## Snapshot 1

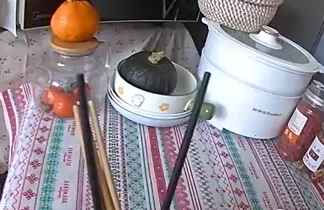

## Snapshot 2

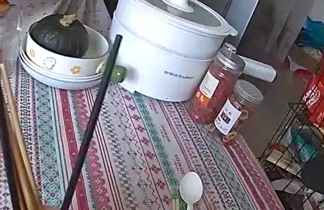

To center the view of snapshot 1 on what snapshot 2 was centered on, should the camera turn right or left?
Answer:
Right.
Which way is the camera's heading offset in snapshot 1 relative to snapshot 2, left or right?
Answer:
Left.
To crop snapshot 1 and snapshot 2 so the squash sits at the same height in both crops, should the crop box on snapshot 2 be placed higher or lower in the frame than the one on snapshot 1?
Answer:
Higher.
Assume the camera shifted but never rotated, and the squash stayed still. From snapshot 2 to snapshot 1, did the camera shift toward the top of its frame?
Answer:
Yes.
